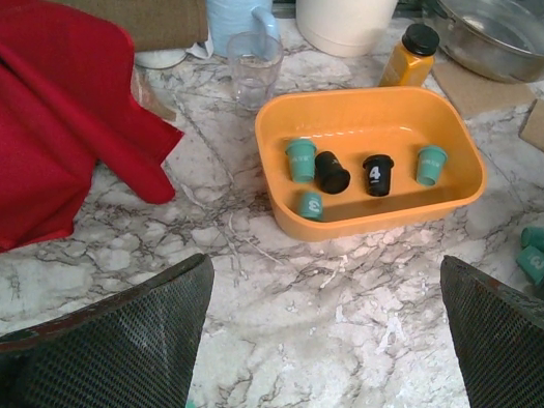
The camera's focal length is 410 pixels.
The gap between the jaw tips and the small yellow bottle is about 403 millimetres.
